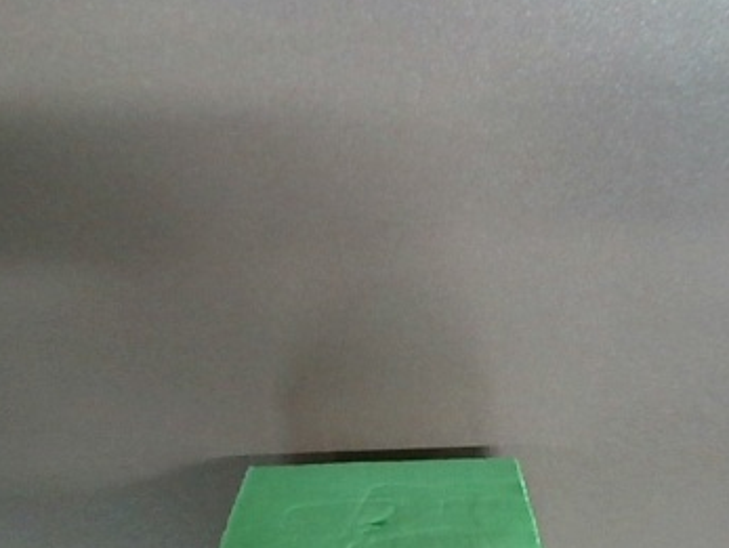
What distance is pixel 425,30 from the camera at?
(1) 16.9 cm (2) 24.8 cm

1

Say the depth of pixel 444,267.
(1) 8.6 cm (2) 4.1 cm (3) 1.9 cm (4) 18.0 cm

4

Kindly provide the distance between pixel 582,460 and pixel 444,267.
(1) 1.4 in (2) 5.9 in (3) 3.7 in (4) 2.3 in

4

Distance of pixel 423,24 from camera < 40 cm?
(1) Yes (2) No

1

